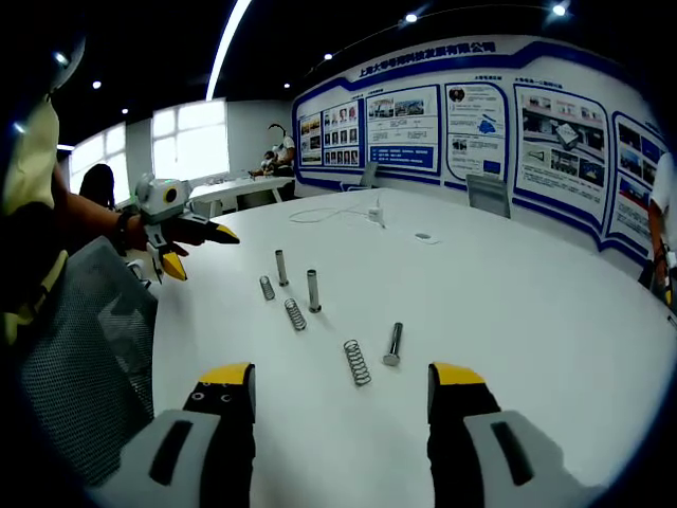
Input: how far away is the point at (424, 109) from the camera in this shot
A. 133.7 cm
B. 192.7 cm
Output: B
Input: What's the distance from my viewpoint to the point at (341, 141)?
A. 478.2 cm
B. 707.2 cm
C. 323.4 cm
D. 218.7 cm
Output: C
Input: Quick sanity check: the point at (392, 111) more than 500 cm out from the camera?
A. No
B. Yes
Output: A
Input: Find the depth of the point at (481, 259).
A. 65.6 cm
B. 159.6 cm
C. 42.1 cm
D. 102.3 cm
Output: C
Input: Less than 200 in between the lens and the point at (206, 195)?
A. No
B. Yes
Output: B
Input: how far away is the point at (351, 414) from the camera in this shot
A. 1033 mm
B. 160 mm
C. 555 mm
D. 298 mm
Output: B
